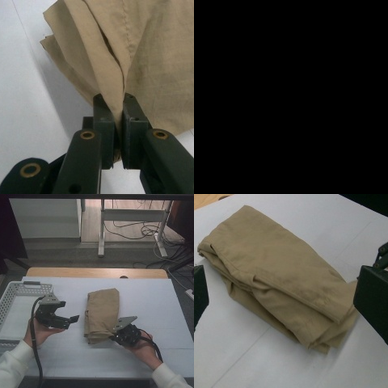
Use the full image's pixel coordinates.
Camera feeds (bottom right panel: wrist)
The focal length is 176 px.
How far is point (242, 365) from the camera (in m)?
0.214
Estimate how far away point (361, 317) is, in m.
0.274
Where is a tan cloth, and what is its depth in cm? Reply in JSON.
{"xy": [276, 270], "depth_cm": 22.7}
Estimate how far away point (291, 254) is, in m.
0.254
